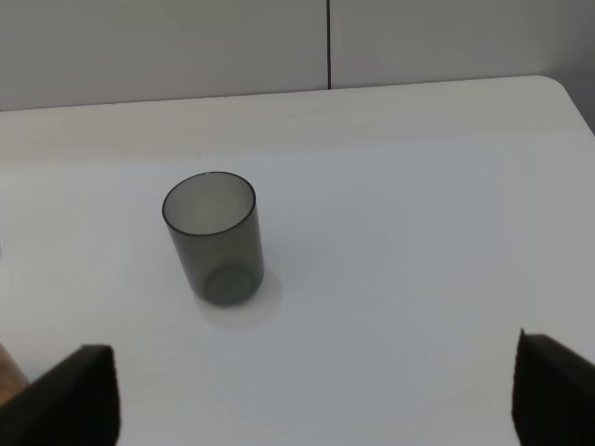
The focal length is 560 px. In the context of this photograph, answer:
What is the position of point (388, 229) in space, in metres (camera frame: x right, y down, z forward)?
(0.082, 0.005, 0.524)

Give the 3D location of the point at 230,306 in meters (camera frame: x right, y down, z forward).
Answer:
(-0.057, 0.068, 0.467)

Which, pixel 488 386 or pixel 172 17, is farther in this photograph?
pixel 172 17

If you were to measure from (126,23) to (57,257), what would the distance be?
30.6cm

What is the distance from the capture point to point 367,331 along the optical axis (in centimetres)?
44.3

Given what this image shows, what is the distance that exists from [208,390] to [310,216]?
0.20m

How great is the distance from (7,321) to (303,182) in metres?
0.29

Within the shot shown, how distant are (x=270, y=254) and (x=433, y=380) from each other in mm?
179

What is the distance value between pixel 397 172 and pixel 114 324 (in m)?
0.31

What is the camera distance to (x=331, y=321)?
452 mm

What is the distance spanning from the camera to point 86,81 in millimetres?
725

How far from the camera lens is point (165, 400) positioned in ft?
1.35

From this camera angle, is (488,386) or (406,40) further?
(406,40)

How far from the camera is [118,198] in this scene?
0.58 meters

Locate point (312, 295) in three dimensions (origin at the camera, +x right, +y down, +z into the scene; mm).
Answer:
(11, 59, 472)

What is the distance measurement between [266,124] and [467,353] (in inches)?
14.12

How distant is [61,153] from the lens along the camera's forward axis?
0.64m

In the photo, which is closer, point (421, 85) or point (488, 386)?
point (488, 386)

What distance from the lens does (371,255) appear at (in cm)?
50.1

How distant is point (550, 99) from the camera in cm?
66.7

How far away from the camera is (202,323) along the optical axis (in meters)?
0.46
